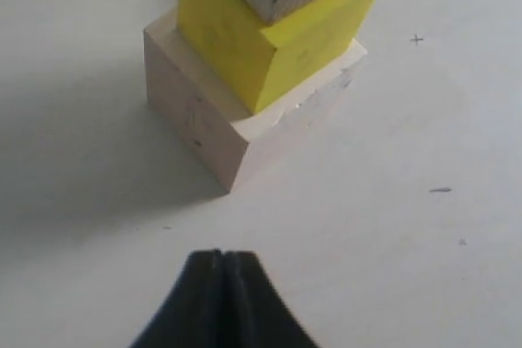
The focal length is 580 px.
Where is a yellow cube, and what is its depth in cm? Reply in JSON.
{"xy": [262, 59], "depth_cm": 22.5}
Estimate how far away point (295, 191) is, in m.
0.338
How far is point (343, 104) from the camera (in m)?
0.364
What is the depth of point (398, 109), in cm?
36.7
